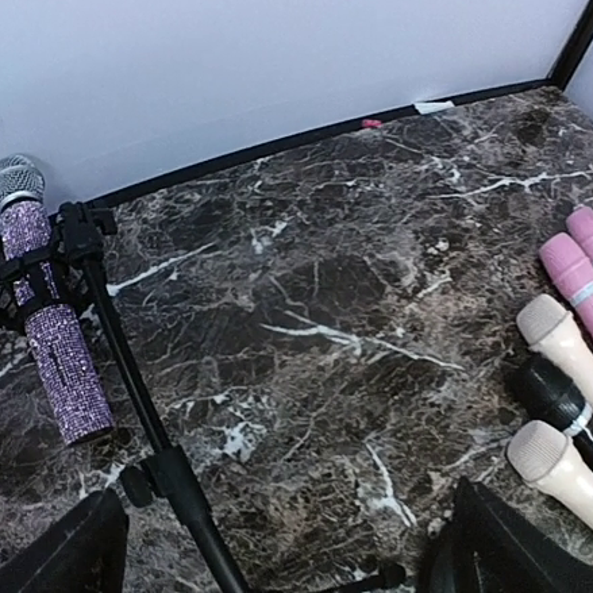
Were the pink microphone near x=566, y=262 moved across to the gripper's other side, would it appear left of the gripper in the image?
yes
If horizontal pixel positions are counted from the image's right edge, is the pink microphone near x=566, y=262's value larger or smaller than the gripper's?
smaller
Would tapping the stand near x=164, y=474 from the right move it closer to the middle of the image?
no
